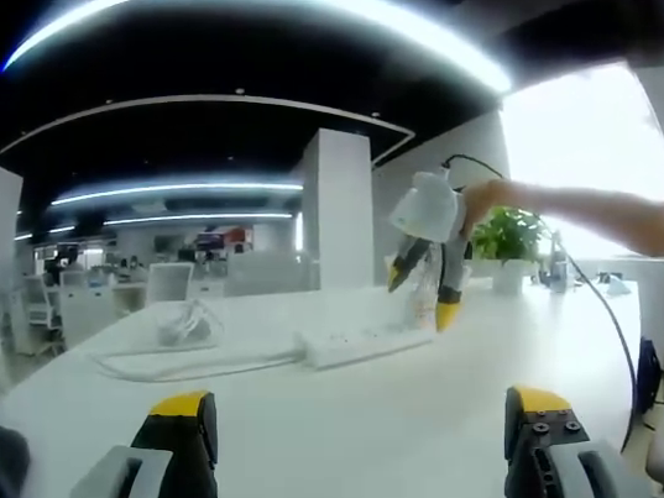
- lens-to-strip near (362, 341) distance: 32 centimeters
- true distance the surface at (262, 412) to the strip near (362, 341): 16 centimeters
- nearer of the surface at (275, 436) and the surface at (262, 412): the surface at (275, 436)
